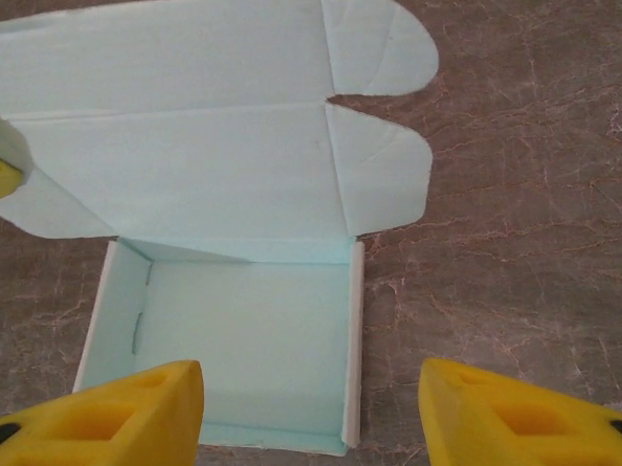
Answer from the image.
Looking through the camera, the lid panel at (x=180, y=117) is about 6.1 inches away.
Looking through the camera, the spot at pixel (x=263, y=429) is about 9.2 inches away.
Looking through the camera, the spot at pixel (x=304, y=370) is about 9.5 inches away.
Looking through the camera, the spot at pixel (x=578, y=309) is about 8.9 inches away.
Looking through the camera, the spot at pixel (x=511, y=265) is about 9.5 inches away.
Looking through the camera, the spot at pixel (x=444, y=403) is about 3.1 inches away.
